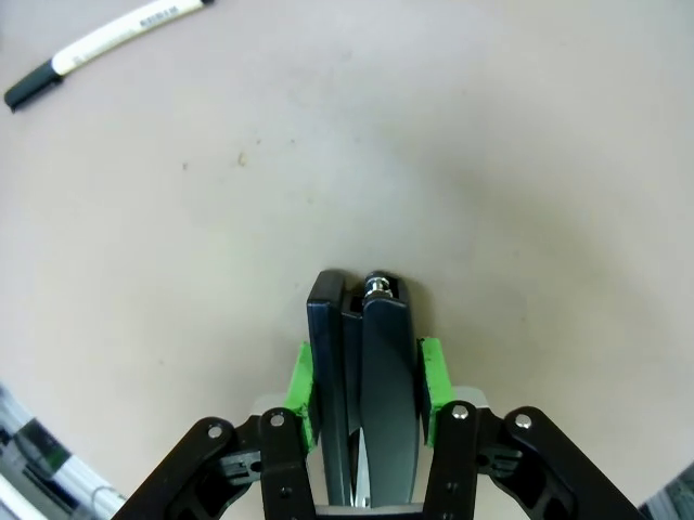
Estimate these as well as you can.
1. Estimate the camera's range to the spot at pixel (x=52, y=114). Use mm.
Looks like 152mm.
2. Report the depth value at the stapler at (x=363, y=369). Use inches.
It's roughly 5.1in from the lens.
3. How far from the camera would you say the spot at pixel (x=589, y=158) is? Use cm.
Looks like 12.2cm.
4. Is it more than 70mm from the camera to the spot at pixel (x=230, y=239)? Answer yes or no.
yes
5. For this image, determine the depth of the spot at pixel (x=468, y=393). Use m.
About 0.118m.
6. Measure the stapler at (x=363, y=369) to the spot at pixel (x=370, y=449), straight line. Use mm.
They're about 34mm apart.
